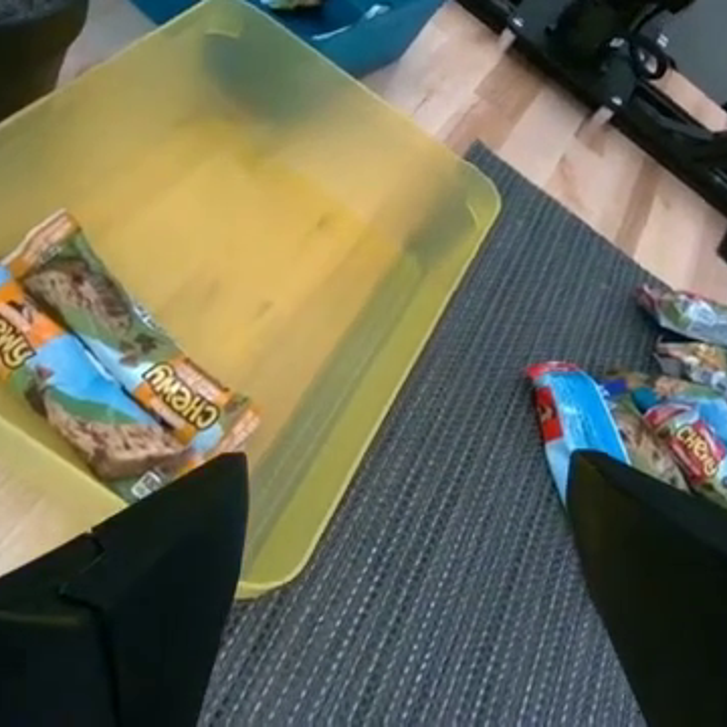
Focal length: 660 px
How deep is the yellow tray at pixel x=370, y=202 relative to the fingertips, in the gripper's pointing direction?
About 30.8 cm.

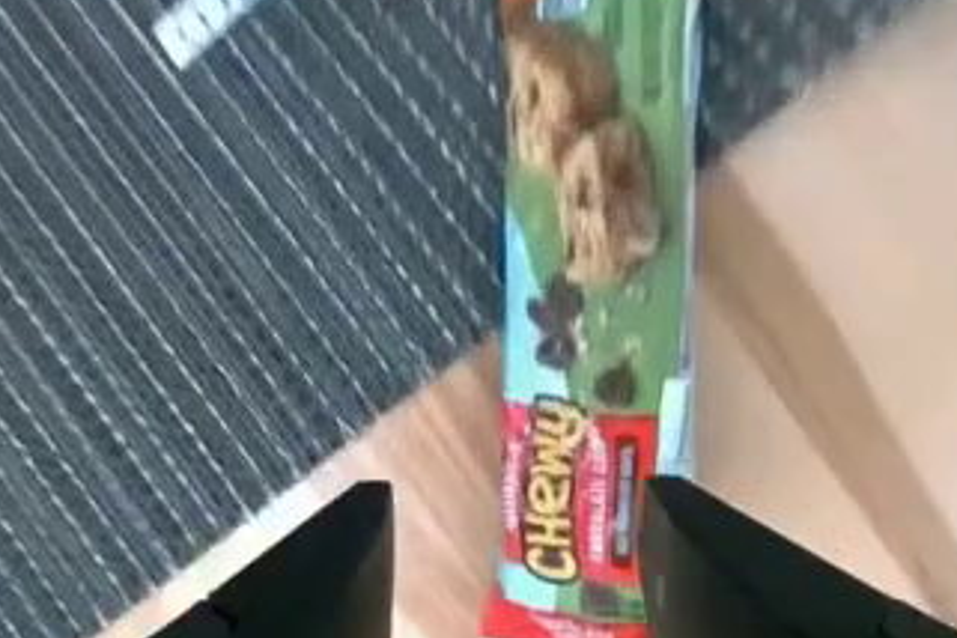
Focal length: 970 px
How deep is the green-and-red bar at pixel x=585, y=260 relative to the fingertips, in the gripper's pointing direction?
About 7.5 cm.

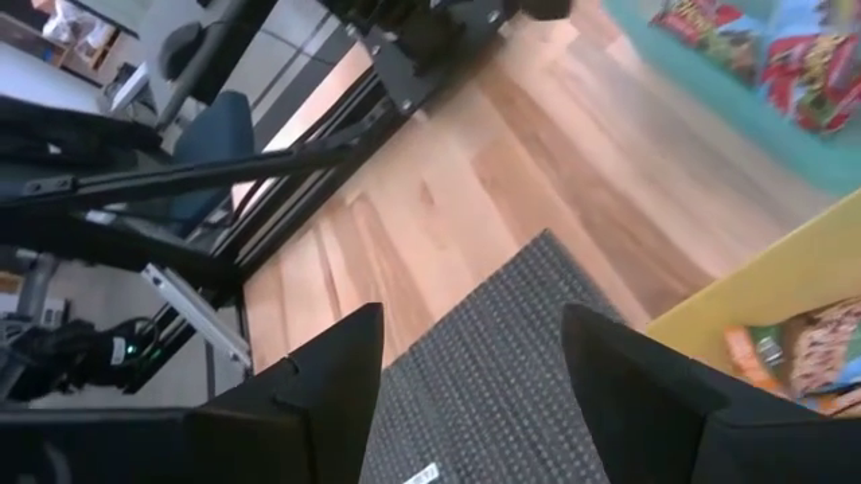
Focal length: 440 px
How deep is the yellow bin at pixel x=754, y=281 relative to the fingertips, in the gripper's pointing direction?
About 6.8 cm.

